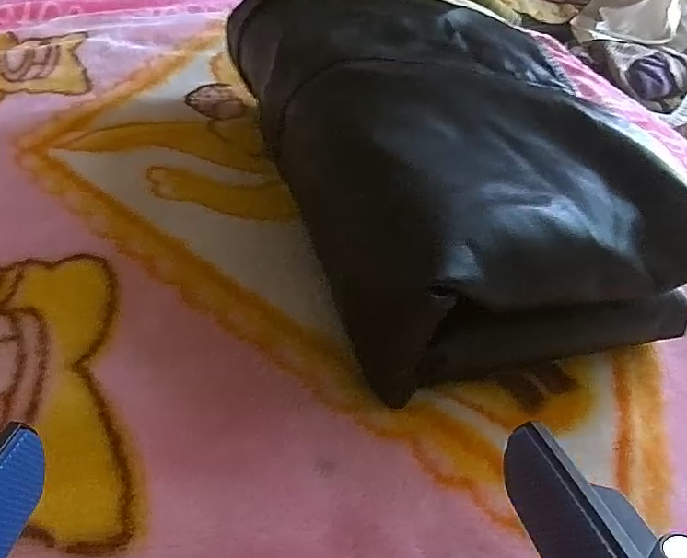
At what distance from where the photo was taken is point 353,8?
0.334 m

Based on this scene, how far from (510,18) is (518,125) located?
1036 millimetres

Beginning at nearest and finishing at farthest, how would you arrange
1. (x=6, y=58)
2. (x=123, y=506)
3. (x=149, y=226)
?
(x=123, y=506)
(x=149, y=226)
(x=6, y=58)

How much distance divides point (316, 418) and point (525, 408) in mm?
101

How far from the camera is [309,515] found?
0.188m

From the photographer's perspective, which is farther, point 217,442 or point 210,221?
point 210,221

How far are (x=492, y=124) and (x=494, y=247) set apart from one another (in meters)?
0.080

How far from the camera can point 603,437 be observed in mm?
249

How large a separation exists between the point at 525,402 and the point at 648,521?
0.085 metres

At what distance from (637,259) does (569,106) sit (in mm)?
88

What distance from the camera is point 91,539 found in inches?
6.26

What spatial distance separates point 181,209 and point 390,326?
0.152 m

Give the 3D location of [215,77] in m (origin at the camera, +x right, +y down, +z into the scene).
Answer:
(-0.109, -0.176, 0.464)

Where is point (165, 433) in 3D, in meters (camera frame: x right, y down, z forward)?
(-0.065, 0.058, 0.198)

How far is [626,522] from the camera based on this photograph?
0.079m

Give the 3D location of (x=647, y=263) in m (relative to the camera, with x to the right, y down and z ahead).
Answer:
(0.149, -0.007, 0.248)

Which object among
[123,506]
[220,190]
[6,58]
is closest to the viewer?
[123,506]

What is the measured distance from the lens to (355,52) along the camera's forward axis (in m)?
0.292

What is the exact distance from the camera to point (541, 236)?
0.716ft

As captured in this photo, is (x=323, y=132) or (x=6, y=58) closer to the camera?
(x=323, y=132)

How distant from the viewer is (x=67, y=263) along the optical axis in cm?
25.2

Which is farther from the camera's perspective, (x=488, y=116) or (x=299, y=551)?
(x=488, y=116)

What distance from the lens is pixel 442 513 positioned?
0.200m
